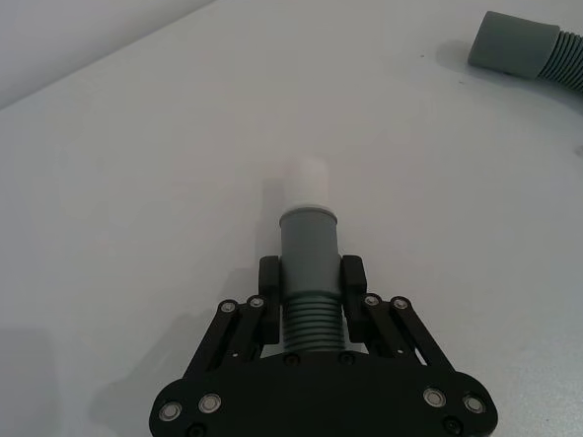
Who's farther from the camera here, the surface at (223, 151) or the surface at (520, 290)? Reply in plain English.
The surface at (223, 151) is deeper.
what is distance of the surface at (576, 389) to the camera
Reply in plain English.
That's 6.0 inches.
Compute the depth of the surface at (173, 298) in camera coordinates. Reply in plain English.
Maybe 7.1 inches.
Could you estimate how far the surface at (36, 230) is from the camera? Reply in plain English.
That's 7.7 inches.
